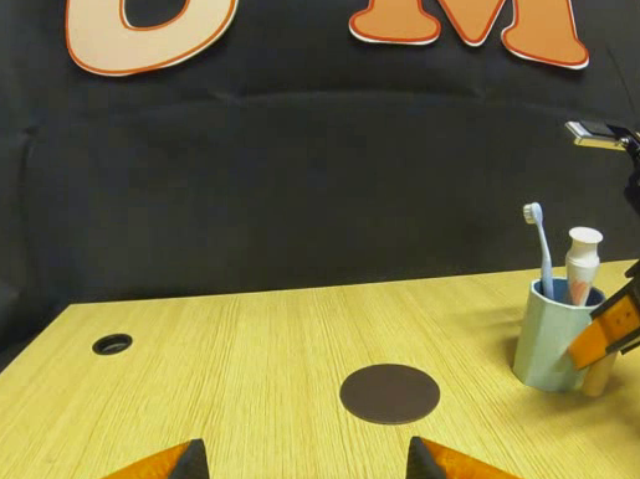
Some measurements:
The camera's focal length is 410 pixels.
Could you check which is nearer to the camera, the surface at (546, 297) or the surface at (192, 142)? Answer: The surface at (546, 297)
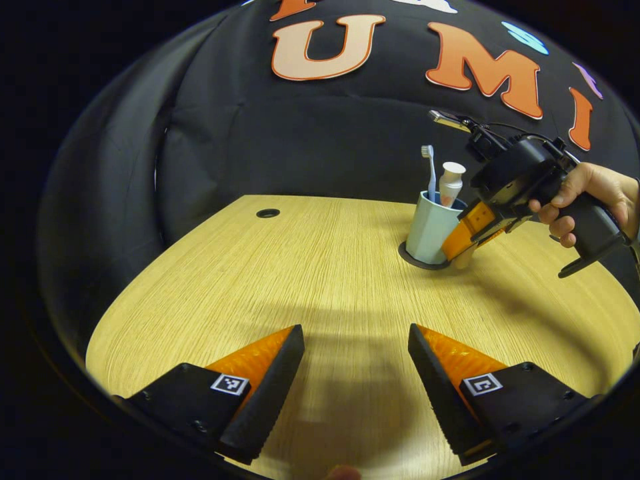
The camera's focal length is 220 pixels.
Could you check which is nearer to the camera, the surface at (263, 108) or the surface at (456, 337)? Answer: The surface at (456, 337)
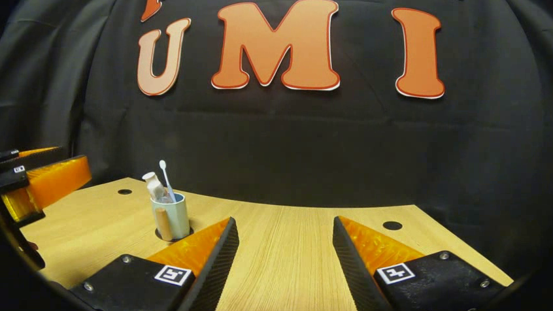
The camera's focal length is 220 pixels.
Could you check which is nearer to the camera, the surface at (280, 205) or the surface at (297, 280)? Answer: The surface at (297, 280)
